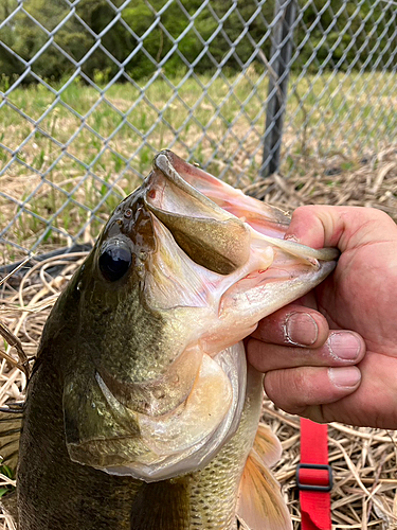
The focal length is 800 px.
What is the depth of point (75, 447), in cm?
49.5
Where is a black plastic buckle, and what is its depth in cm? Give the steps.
Location: (313, 486)
Opposite edges: (296, 476), (332, 481)
Size in the image = √((332 − 296)² + (481 − 476)²) = 36 px
Real size ≈ 3.2 cm
Depth = focal length × real size / size in the image = 800 × 3.2 / 36 = 71.1 cm
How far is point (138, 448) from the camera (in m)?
0.48
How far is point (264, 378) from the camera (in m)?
0.57
